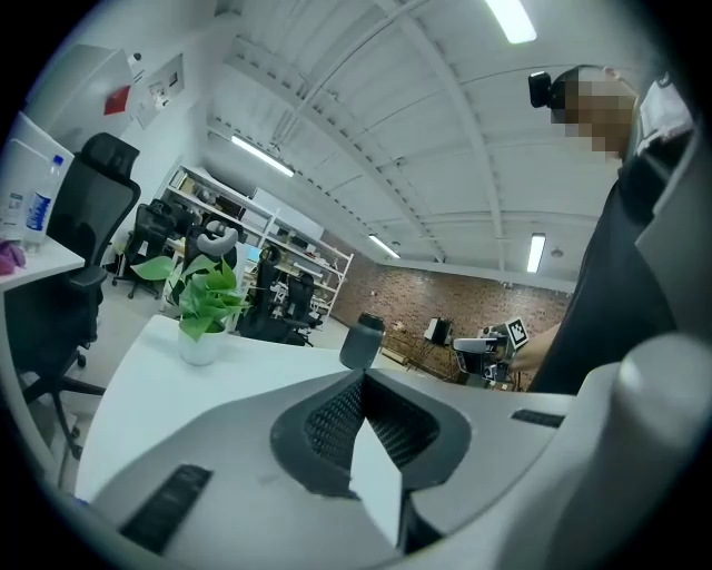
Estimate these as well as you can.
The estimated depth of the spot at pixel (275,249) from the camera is 1317 millimetres.
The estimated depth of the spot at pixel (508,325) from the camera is 305 millimetres.
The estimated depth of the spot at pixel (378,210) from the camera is 3318 millimetres.
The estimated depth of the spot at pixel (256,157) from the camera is 2497 millimetres.
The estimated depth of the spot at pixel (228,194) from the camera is 2350 millimetres.
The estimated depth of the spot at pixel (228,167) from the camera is 2536 millimetres.
